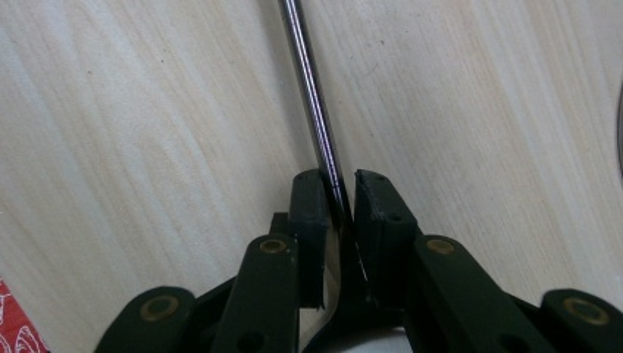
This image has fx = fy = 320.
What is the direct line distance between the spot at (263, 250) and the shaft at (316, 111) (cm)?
5.9 cm
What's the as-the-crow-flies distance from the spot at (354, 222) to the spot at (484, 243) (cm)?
6.7 cm
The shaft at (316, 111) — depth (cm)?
11.2 cm
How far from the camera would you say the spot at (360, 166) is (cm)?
12.0 cm
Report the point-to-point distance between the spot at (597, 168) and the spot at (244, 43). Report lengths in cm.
14.9 cm
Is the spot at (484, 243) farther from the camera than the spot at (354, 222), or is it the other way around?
The spot at (484, 243)
